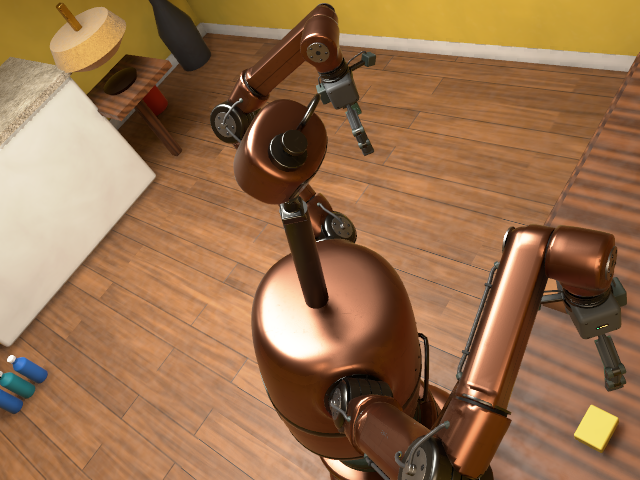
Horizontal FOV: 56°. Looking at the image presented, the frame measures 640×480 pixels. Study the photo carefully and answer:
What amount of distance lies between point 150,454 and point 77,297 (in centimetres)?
118.5

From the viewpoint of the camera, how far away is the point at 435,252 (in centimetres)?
262.9

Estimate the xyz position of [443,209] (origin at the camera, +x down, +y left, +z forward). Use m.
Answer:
(-0.138, -0.561, 2.752)

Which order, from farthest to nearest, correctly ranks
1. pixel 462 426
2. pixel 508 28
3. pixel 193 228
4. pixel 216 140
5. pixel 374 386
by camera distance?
pixel 216 140, pixel 193 228, pixel 508 28, pixel 374 386, pixel 462 426

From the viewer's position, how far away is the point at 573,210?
5.309ft

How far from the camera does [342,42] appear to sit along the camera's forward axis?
3829 mm

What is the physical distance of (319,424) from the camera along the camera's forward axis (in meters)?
1.322

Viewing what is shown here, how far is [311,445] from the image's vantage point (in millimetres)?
1452

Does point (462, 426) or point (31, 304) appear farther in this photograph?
point (31, 304)

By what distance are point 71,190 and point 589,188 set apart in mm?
2727

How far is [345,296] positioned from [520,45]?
7.480ft

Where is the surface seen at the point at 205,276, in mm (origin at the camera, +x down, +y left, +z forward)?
(186, 584, 3093)

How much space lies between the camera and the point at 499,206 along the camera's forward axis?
2642 mm

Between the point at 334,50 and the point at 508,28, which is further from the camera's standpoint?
the point at 508,28

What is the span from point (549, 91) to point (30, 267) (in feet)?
9.343

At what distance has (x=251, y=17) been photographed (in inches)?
164.62

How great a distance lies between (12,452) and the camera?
9.491 feet

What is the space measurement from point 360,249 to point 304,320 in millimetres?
222

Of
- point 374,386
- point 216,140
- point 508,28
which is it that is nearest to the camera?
point 374,386

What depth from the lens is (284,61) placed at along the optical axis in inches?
52.87

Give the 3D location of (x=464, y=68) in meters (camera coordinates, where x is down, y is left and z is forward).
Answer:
(-0.924, -0.779, 3.268)

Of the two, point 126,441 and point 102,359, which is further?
point 102,359

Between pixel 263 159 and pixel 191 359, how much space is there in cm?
208.6
